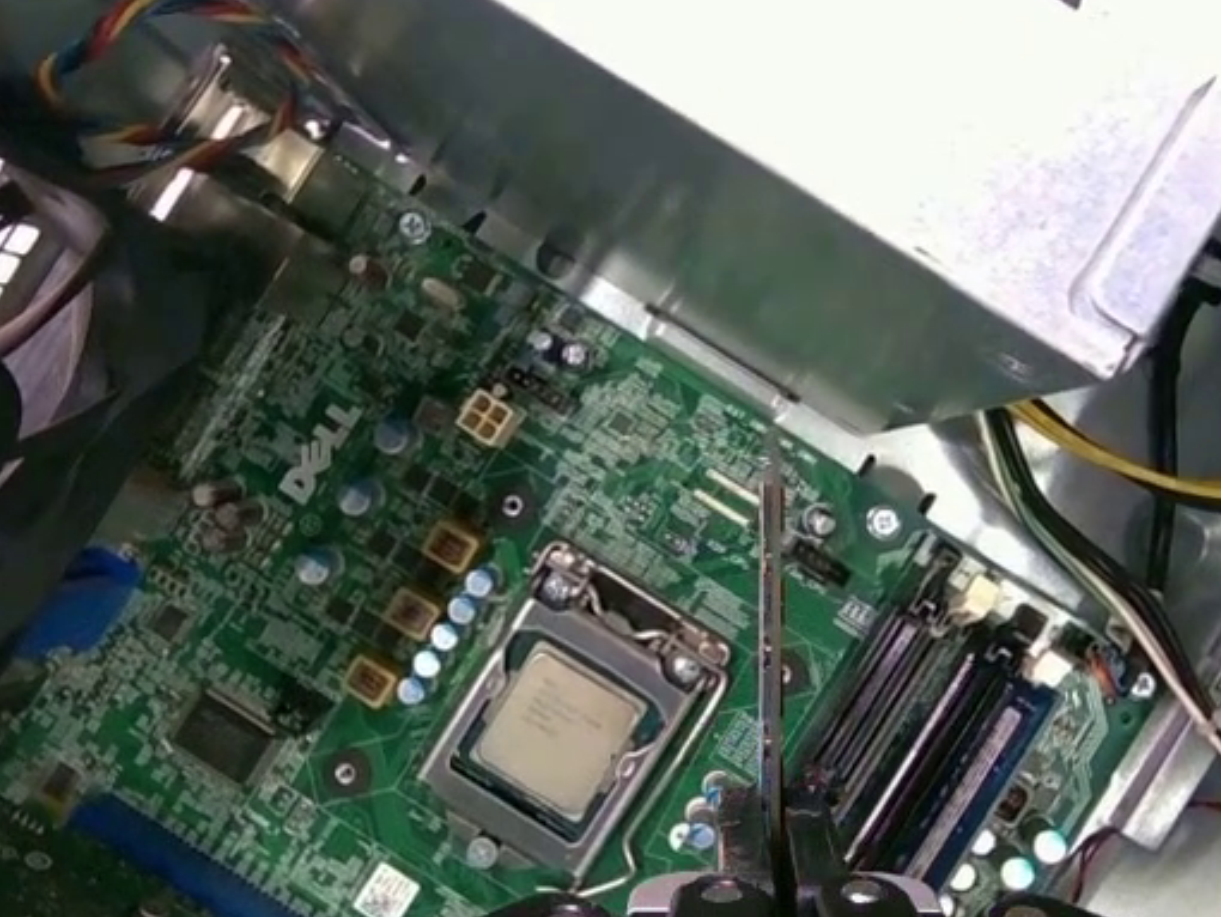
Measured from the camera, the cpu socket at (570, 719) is 22.1 cm away.
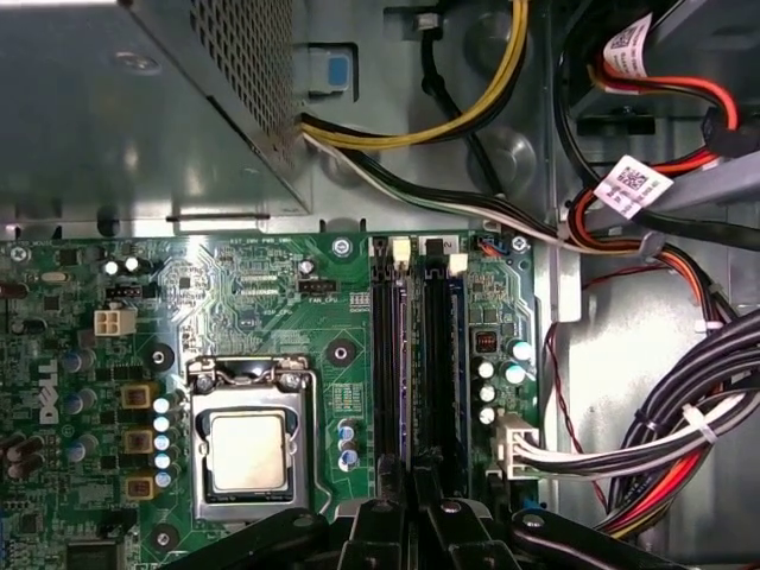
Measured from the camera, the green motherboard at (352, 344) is 19.5 cm away.
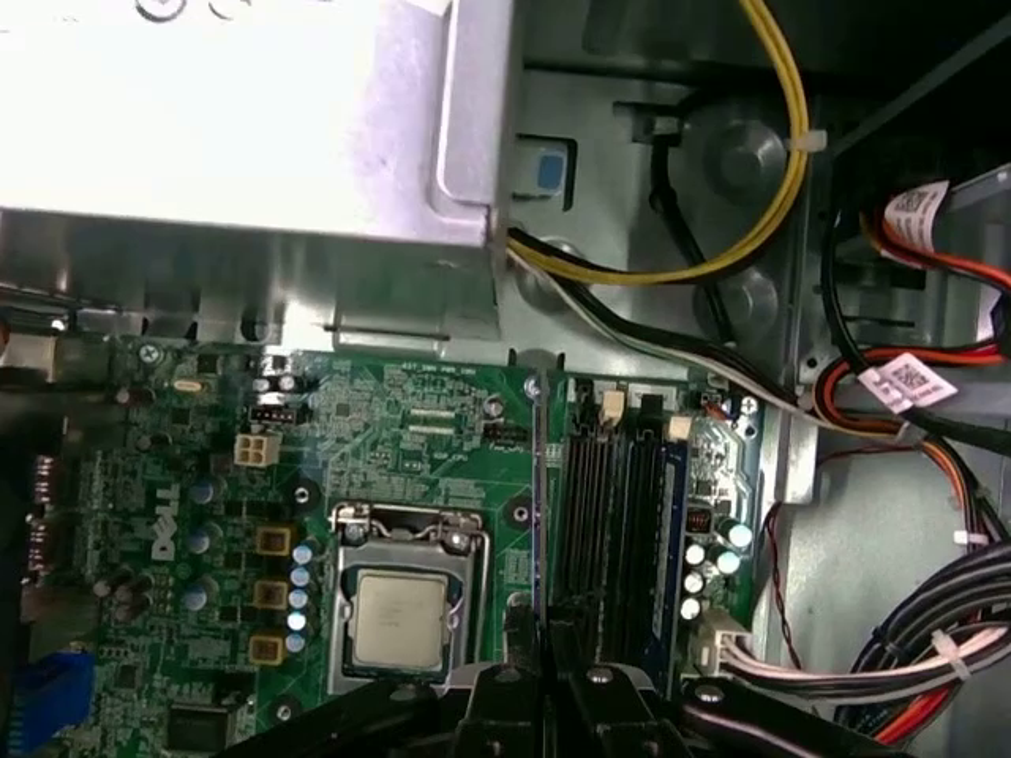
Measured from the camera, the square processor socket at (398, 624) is 21.0 cm away.
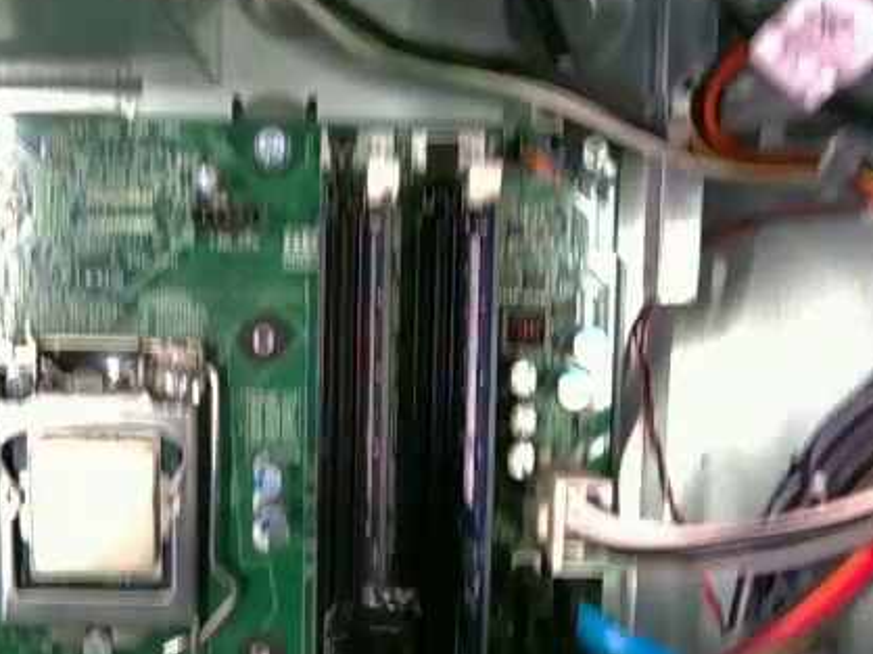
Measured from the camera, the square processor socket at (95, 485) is 18.7 cm away.
